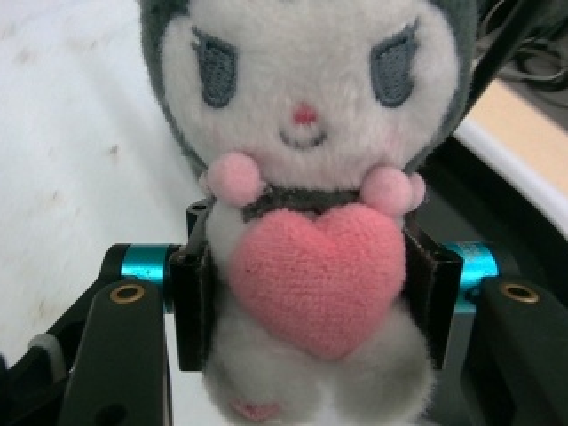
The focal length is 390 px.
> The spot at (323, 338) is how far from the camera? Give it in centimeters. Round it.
7 centimeters
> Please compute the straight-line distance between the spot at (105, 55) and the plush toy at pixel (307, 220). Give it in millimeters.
305 millimeters
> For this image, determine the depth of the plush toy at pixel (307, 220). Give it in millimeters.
74 millimeters
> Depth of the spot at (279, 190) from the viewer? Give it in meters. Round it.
0.08 meters
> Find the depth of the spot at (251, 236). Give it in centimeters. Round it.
7 centimeters
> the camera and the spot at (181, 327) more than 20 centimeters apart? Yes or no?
No
